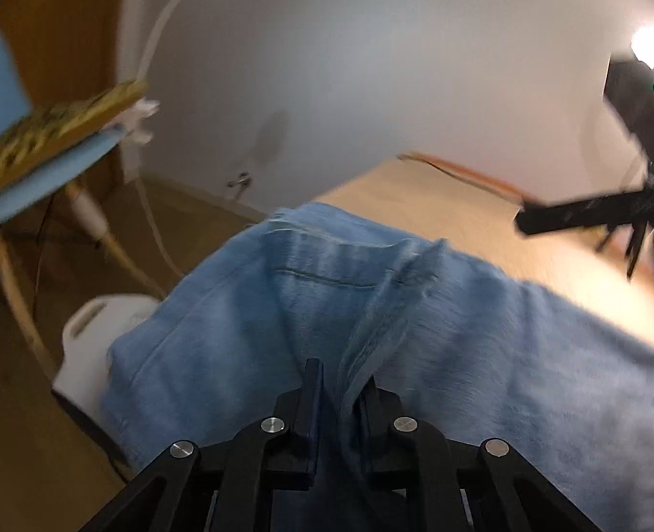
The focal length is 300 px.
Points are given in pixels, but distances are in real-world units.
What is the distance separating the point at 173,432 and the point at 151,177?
1318 mm

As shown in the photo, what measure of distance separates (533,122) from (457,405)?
55.0 centimetres

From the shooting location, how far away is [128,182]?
1206 millimetres

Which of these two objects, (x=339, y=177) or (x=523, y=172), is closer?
(x=523, y=172)

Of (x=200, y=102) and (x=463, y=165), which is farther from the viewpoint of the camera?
(x=200, y=102)

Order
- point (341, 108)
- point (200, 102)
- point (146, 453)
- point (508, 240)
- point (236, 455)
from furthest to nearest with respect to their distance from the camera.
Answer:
point (200, 102) → point (341, 108) → point (508, 240) → point (146, 453) → point (236, 455)

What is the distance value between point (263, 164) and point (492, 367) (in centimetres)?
77.4

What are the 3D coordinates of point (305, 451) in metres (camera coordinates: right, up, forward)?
(-0.006, -0.050, 0.069)

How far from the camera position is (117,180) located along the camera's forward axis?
1.17 m

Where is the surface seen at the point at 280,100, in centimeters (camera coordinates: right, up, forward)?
(-11.7, 41.1, 65.3)

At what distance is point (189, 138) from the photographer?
0.87 m

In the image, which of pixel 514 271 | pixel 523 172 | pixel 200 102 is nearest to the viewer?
pixel 514 271

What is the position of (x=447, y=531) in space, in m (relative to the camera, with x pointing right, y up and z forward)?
(0.022, -0.049, 0.035)

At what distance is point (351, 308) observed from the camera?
0.15 metres

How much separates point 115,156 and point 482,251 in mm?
1550

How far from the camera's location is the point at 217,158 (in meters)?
0.85

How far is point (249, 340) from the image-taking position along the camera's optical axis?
0.14 metres

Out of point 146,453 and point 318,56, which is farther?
point 318,56

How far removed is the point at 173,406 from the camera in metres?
0.11

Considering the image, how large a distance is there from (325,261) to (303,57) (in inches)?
24.44

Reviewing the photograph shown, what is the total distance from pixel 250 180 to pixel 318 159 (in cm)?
24.4

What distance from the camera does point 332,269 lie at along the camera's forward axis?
166 mm

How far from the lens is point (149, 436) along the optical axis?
0.335ft
